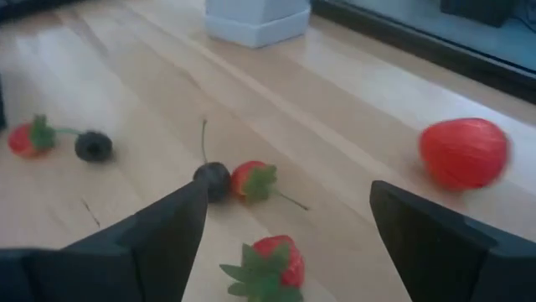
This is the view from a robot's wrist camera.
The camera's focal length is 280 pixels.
Check the distance from my fingertips to the small strawberry seen at <269, 275>.
~43 millimeters.
What's the along-axis gap between the gripper tips and the green stem seen at <274, 190>?
~67 millimeters.
how much do we shift the wrist sideways to center the fingers on the green stem seen at <274, 190>
7 millimeters left.
